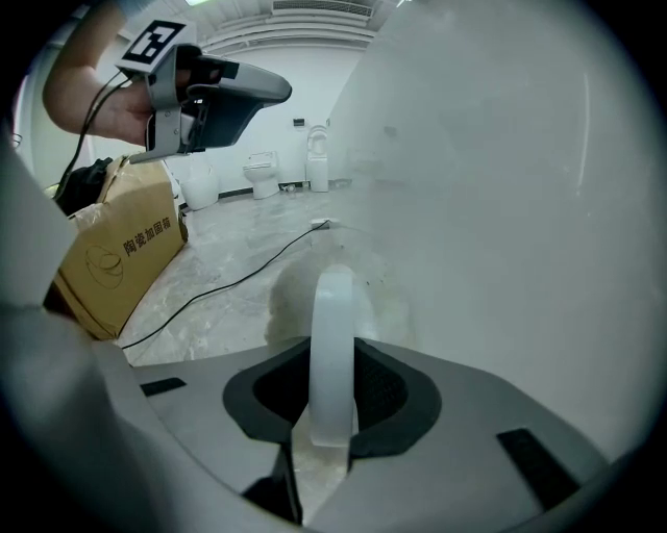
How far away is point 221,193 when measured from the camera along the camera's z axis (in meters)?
2.323

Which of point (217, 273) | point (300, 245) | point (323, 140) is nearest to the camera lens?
point (217, 273)

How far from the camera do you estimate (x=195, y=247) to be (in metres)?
0.817

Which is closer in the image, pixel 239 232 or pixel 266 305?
pixel 266 305

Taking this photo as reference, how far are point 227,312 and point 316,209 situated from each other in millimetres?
1132

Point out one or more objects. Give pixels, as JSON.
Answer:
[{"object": "white curved handle", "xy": [334, 344]}, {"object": "tub wall", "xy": [499, 187]}]

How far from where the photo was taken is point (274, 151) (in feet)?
6.687

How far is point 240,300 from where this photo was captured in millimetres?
492

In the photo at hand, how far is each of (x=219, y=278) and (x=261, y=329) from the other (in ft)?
1.151

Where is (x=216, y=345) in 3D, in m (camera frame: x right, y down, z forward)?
(-0.333, 0.233, 0.348)

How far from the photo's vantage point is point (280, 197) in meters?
1.904

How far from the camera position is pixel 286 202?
5.412 feet

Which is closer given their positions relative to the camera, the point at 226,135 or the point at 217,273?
the point at 226,135

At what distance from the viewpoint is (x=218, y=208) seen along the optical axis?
164.4 cm

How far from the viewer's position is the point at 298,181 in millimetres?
2573

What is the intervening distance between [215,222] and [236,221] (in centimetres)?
25.5

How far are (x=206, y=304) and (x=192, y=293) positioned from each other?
126 millimetres

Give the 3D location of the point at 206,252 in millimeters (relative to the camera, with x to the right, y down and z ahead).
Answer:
(-735, -54, 755)
